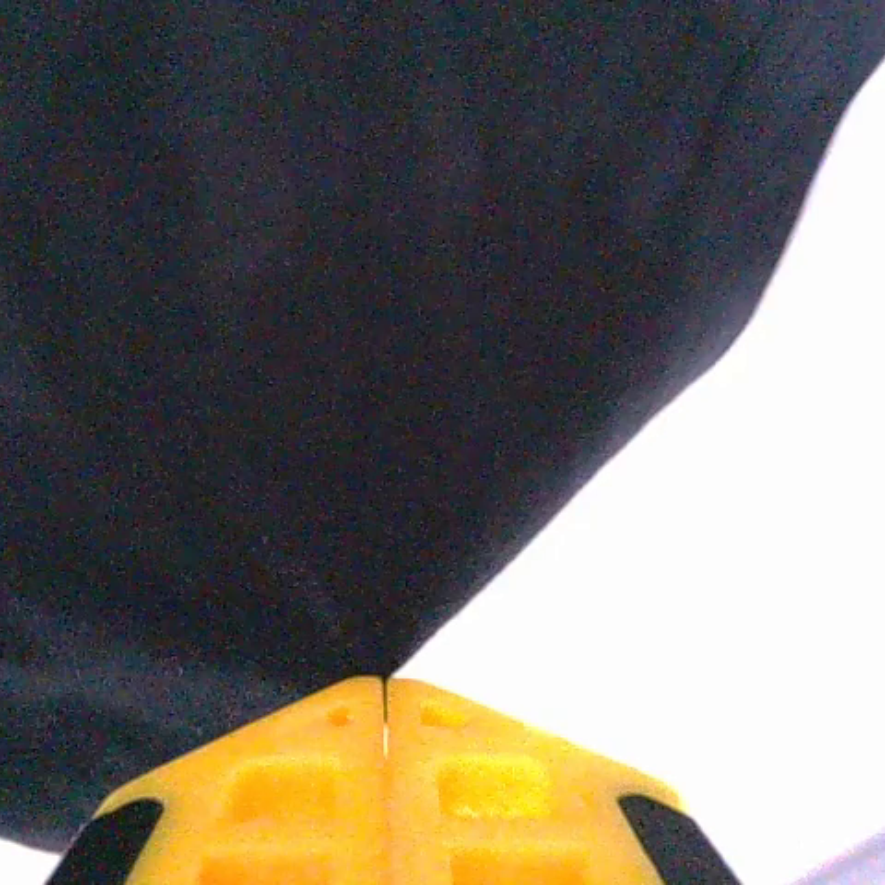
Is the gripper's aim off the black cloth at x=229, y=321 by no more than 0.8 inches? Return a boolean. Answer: False
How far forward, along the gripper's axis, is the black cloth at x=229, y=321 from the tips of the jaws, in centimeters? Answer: 5
